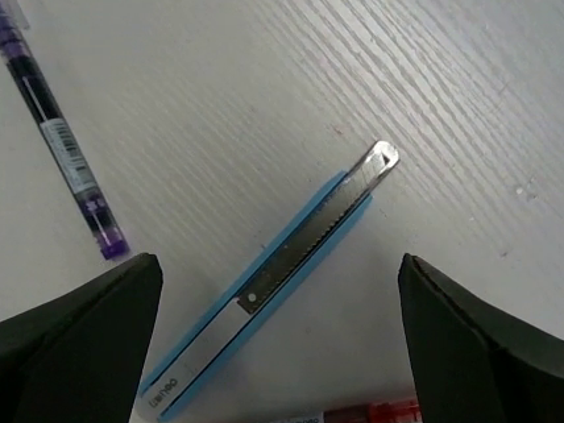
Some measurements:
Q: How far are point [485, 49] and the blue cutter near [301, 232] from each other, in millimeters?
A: 95 millimeters
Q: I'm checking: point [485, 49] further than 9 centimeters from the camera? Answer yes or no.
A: yes
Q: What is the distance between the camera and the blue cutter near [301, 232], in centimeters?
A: 20 centimeters
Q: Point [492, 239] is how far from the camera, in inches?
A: 7 inches
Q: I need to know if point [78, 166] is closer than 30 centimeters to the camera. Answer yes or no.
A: yes
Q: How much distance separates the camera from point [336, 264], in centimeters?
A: 20 centimeters
